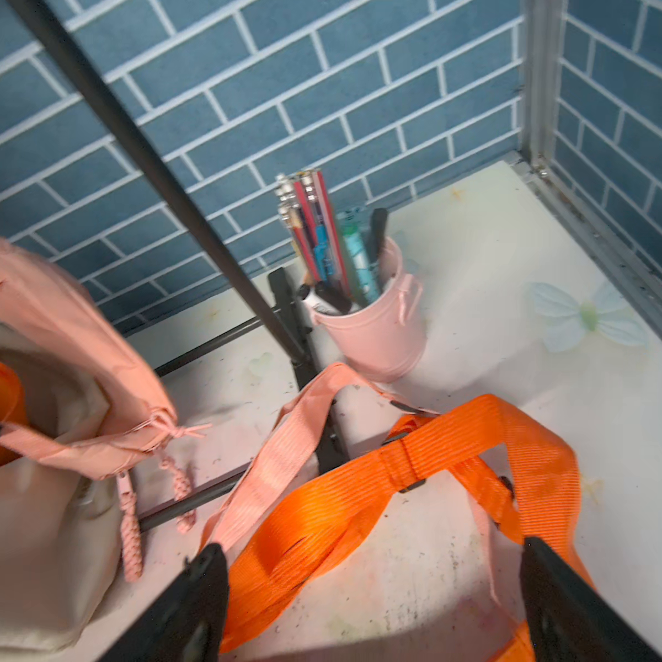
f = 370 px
(1) Getting the pen cup at (x=373, y=332) to the pink bag at (x=47, y=320) means moving it which way on screen, right or left?
1) left 2) right
Solution: 1
(2) If the gripper moves 50 cm forward, will its fingertips overshoot the pink bag at (x=47, y=320)?
1) Yes 2) No
Solution: 1
